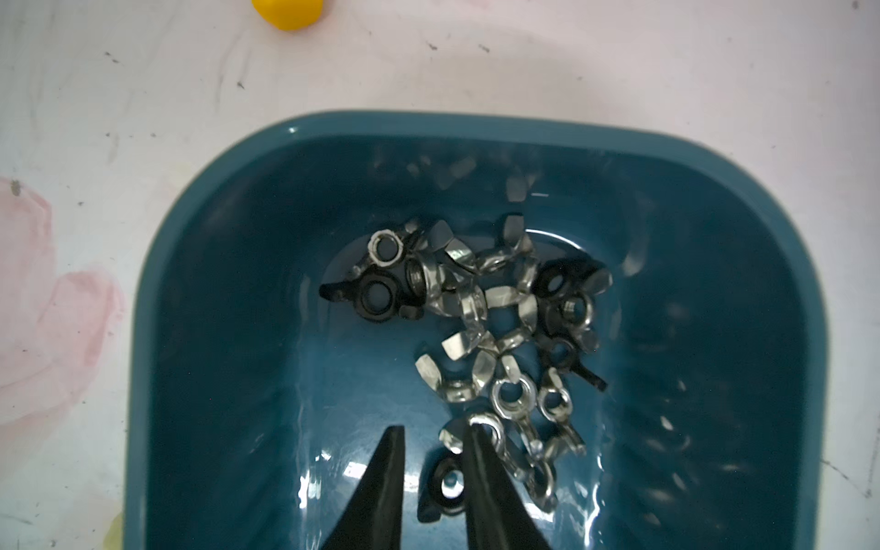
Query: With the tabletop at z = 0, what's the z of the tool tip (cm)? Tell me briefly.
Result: The fingertips are 4.2cm off the tabletop.
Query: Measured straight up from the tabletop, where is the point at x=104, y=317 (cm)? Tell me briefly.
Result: Measured up from the tabletop, the point at x=104, y=317 is at 0.0cm.
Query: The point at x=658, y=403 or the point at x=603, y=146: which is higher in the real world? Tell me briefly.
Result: Of the point at x=658, y=403 and the point at x=603, y=146, the point at x=603, y=146 is higher.
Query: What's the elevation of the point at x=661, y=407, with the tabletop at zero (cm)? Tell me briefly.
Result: The point at x=661, y=407 is 2.5cm above the tabletop.
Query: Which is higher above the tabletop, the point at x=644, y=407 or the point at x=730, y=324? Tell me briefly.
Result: The one that's higher is the point at x=730, y=324.
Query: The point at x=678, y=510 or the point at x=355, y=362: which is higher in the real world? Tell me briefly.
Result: Of the point at x=678, y=510 and the point at x=355, y=362, the point at x=678, y=510 is higher.
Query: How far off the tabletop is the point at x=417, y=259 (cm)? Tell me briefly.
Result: The point at x=417, y=259 is 1.5cm above the tabletop.
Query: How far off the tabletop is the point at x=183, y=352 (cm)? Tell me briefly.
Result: Measured up from the tabletop, the point at x=183, y=352 is at 5.3cm.
